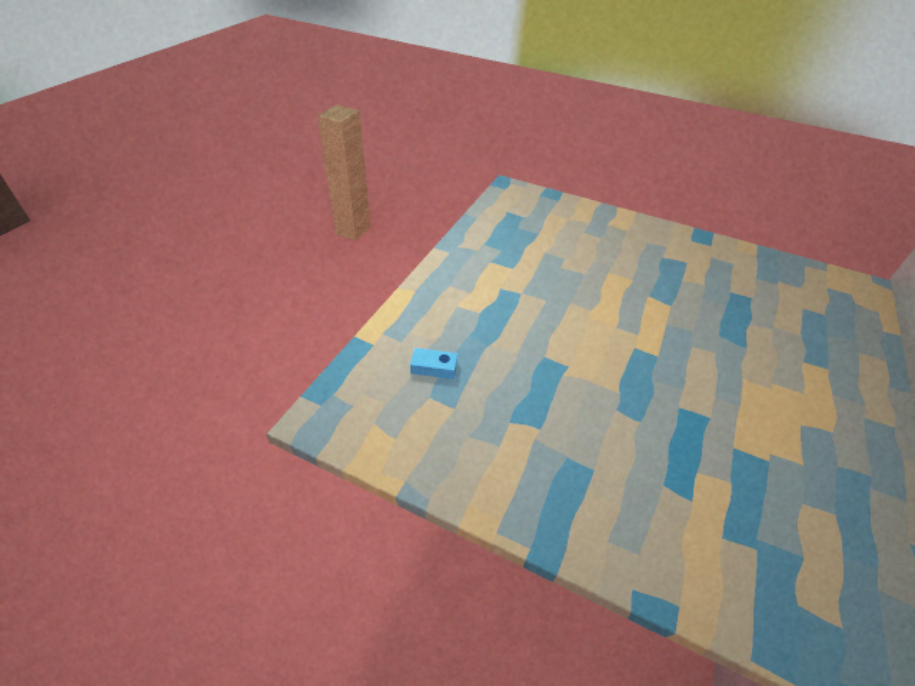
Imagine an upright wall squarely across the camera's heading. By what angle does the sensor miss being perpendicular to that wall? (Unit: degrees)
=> 44
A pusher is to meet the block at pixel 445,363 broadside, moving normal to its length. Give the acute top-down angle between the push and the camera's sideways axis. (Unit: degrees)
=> 85
